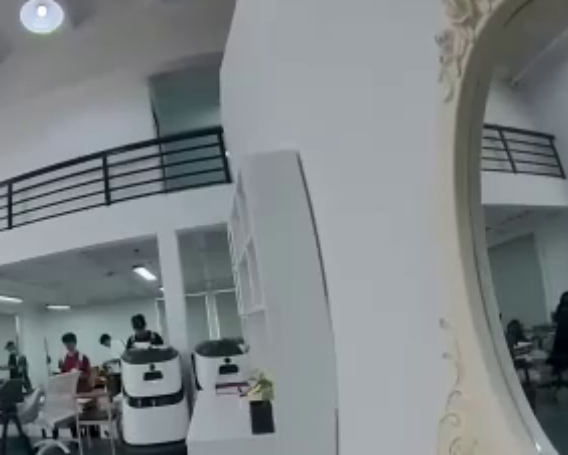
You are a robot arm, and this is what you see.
Q: What's the difference between how far the spot at (73,103) is and how far the spot at (25,204) is from the camera (meters)? No need to be exact.
A: 0.6 metres
